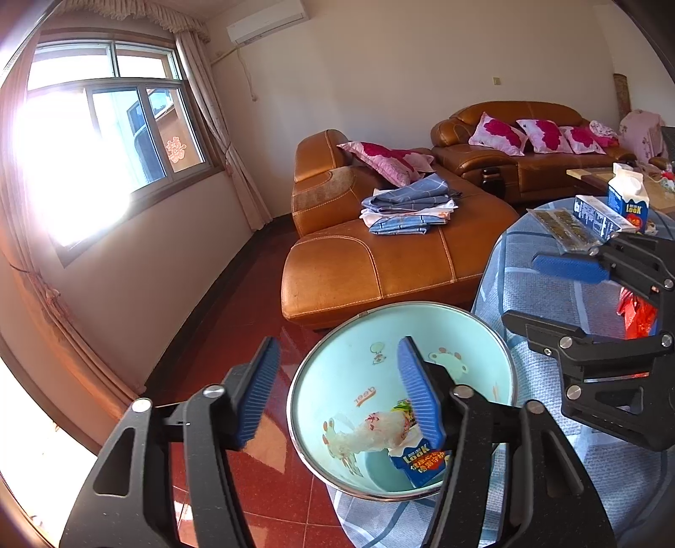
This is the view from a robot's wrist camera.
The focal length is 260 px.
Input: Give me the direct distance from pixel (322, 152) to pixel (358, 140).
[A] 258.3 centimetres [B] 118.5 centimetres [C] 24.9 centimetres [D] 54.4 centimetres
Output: [B] 118.5 centimetres
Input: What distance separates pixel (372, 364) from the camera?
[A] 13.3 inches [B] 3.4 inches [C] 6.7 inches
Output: [A] 13.3 inches
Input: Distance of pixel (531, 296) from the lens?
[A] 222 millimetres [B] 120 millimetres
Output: [A] 222 millimetres
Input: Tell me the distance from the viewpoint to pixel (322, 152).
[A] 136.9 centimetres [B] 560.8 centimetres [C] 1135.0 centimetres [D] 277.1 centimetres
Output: [A] 136.9 centimetres
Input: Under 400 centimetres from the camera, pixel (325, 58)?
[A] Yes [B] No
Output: [A] Yes
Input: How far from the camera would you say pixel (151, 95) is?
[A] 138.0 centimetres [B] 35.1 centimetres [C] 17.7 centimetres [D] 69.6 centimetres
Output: [A] 138.0 centimetres
